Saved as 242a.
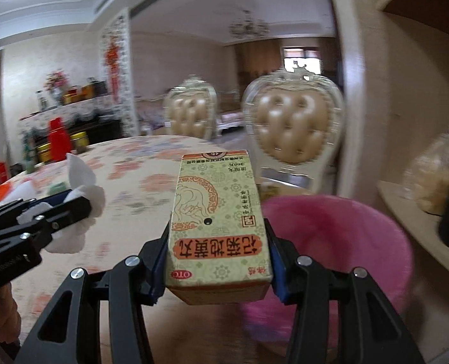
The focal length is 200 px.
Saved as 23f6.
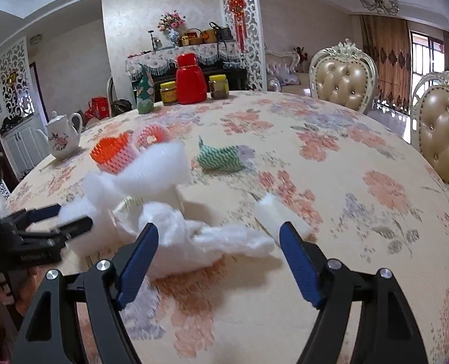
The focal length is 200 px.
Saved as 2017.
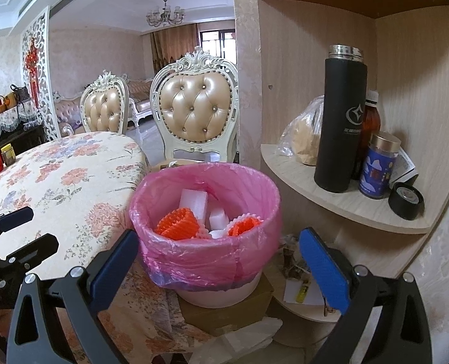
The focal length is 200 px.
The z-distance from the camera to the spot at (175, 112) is 1.0m.
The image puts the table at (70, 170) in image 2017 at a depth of 0.5m.
